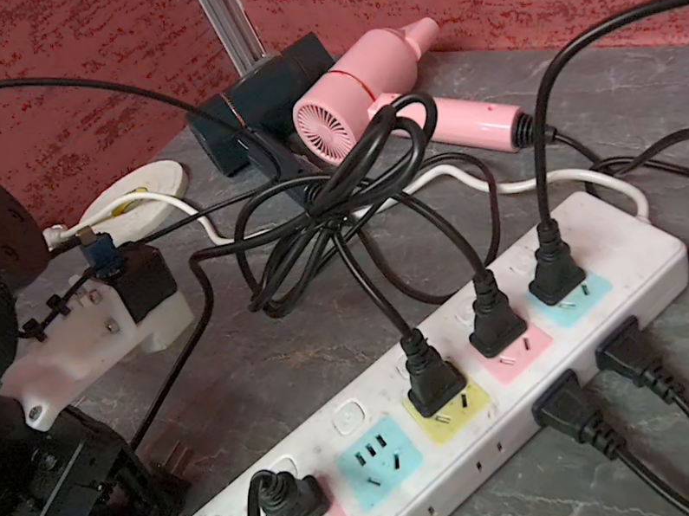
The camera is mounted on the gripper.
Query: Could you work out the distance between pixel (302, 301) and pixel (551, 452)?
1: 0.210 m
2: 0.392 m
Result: 1
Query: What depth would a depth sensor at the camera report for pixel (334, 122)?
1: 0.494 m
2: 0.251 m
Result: 1
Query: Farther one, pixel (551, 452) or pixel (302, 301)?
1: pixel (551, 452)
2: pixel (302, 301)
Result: 2
